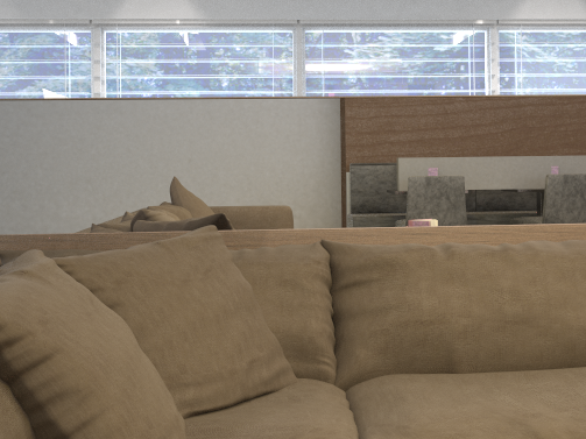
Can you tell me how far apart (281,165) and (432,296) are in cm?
54

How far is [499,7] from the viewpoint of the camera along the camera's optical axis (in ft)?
29.3

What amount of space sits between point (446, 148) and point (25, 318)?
140 centimetres

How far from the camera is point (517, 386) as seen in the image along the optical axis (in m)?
2.04

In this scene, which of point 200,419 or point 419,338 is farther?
point 419,338

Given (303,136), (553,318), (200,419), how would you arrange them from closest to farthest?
1. (200,419)
2. (553,318)
3. (303,136)

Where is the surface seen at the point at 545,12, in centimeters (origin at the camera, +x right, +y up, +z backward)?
(225, 184, -895)

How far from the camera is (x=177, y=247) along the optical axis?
6.75ft

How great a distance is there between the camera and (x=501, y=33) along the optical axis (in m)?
9.12

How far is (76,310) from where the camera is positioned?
1.49 metres

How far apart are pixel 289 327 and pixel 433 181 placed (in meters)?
0.59

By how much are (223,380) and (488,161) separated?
964 millimetres

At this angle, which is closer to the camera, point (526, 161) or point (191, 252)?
point (191, 252)

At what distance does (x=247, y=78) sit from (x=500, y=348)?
23.4ft

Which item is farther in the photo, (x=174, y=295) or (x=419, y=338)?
(x=419, y=338)

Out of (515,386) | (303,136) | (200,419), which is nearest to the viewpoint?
(200,419)

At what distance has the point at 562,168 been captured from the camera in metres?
2.52

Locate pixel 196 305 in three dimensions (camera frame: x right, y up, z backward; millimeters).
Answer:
(-178, -159, -1949)

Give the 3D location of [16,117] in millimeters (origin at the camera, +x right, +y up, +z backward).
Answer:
(-651, 244, -2474)

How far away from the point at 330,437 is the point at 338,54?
758 centimetres

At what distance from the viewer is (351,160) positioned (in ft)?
8.22

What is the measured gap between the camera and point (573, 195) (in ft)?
8.29

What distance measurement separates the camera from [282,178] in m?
2.50
